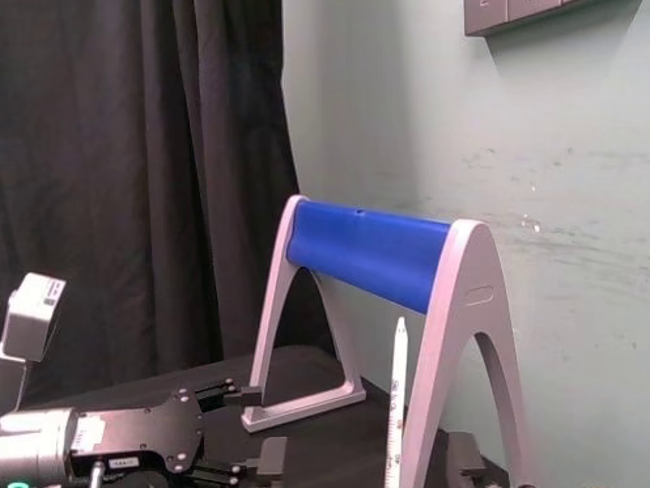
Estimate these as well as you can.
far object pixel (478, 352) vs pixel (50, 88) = Pixel (50, 88)
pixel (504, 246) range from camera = 83.0 cm
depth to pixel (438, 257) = 37.7 cm
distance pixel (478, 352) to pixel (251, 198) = 53.1 cm
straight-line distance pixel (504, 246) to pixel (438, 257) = 49.9 cm
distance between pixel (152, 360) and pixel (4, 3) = 81.3 cm
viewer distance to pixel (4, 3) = 110.8 cm
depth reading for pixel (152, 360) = 116.6 cm
